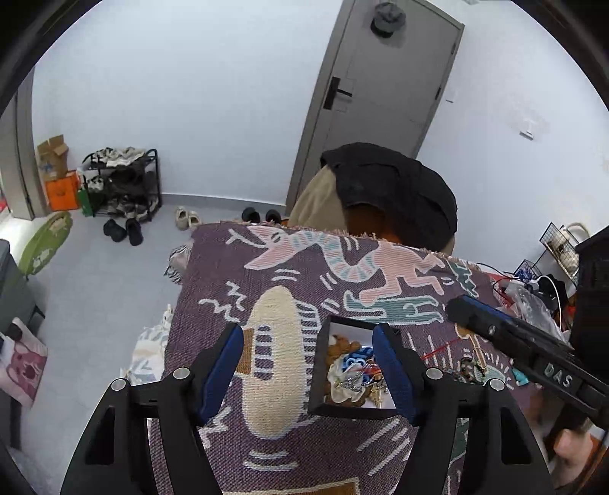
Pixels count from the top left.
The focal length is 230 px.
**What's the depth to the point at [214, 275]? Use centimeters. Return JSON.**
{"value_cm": 34.8}

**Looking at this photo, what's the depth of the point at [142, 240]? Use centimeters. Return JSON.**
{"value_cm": 129.4}

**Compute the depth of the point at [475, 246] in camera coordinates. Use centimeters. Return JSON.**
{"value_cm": 102.4}

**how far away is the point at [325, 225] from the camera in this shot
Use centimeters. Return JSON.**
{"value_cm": 62.8}

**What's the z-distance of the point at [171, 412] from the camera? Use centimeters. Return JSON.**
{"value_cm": 5.2}

